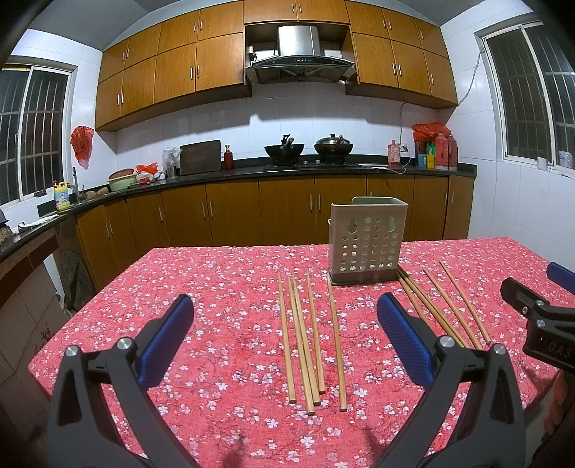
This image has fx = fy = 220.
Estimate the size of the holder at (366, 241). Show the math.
Physical size ≈ 15.5 cm
Edge pixels: (367, 283), (368, 196)
Apparent size = sqrt((368 - 367)^2 + (283 - 196)^2) = 87 px
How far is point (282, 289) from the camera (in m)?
0.37
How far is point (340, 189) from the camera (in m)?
1.47
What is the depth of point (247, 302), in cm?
33.5
